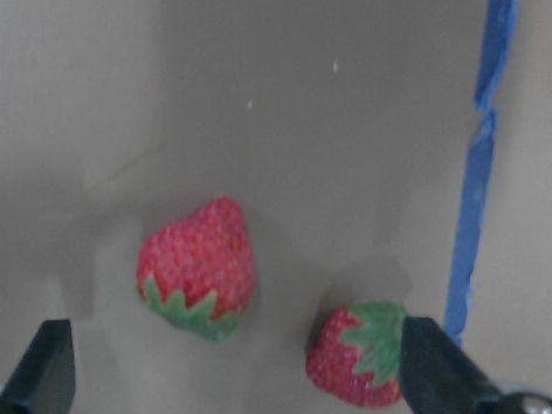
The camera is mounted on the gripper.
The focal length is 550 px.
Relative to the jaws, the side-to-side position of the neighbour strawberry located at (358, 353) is 4cm right.
